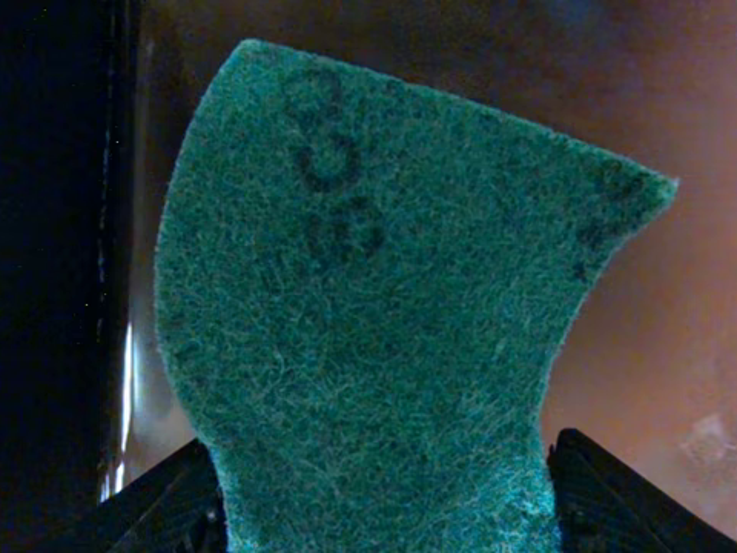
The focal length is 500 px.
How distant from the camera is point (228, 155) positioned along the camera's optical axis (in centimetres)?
6.8

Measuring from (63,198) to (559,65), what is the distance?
0.280 ft

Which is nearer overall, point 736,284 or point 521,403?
point 521,403

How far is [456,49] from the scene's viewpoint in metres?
0.09

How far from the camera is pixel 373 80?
6.5 centimetres

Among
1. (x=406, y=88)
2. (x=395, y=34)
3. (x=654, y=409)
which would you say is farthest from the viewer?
(x=654, y=409)

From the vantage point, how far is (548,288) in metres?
0.07

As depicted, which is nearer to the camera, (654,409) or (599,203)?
(599,203)

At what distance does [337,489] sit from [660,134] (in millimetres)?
86

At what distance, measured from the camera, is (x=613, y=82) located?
0.291ft

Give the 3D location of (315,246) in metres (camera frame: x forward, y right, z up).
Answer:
(0.070, -0.007, 0.004)

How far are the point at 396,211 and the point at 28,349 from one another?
2.33 inches

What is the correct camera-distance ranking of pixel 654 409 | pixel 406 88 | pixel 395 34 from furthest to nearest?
pixel 654 409
pixel 395 34
pixel 406 88

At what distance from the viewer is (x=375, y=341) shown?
0.07 meters

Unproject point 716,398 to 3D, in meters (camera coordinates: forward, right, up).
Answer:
(0.107, 0.078, -0.028)

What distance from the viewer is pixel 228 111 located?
0.07 meters

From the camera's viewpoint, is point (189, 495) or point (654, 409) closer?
point (189, 495)

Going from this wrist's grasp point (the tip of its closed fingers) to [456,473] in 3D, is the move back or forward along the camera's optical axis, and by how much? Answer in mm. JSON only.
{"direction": "back", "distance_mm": 19}

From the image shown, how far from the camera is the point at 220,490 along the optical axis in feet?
0.27

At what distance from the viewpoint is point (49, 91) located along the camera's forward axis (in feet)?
0.23

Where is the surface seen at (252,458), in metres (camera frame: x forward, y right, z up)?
(0.076, -0.017, -0.027)

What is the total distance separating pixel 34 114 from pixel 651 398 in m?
0.12

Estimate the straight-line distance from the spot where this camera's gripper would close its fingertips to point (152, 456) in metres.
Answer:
0.05

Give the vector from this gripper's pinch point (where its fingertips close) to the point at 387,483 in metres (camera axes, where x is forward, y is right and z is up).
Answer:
(-0.019, -0.001, 0.002)

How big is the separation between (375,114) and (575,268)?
35 mm

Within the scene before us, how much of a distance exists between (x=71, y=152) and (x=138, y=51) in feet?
0.07

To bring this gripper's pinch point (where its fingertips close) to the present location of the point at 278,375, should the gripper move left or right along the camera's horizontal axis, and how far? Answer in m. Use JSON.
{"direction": "left", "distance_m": 0.017}
